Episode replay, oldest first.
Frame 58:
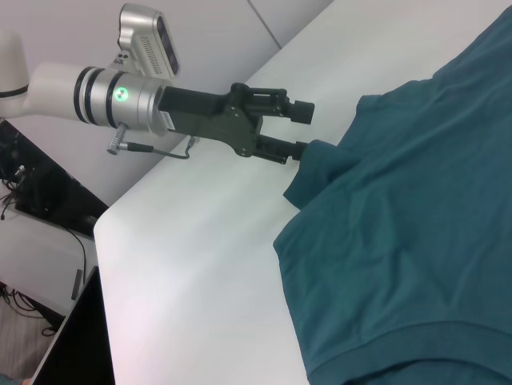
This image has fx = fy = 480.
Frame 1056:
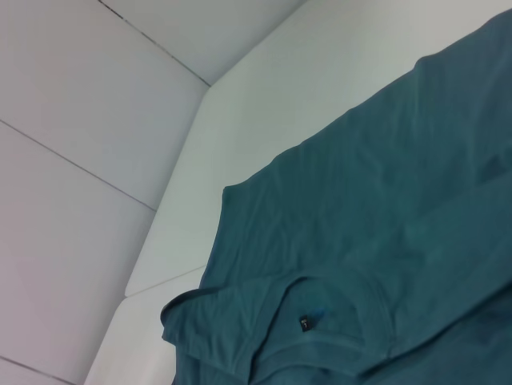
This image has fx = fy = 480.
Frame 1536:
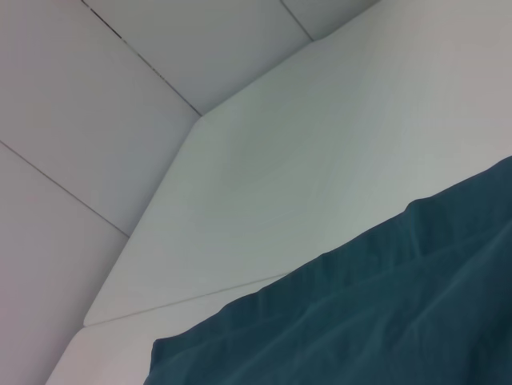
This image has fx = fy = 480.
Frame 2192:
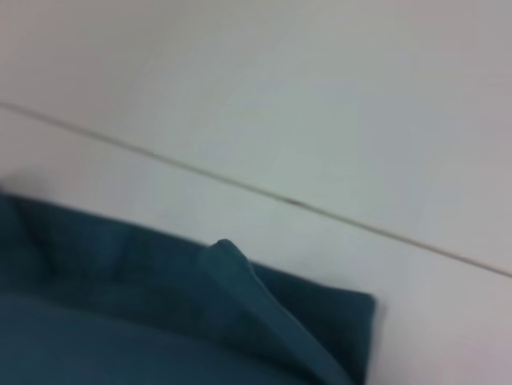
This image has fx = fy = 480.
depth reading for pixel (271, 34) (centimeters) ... 41.5
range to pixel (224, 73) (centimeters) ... 38.3
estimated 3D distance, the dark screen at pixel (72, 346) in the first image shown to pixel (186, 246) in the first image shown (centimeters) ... 25.7
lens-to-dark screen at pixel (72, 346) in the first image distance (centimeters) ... 67.7
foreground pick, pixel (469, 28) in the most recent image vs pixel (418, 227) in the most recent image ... pixel (418, 227) in the most recent image
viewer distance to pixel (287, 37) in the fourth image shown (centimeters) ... 41.5
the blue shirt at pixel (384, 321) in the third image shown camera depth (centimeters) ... 39.1
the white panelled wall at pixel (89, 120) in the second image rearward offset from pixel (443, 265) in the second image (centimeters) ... 68.0
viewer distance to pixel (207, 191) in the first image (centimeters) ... 62.3
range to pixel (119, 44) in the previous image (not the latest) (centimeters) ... 114.0
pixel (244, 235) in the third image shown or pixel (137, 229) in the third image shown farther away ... pixel (137, 229) in the third image shown
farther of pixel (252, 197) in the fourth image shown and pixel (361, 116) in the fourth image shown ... pixel (361, 116) in the fourth image shown
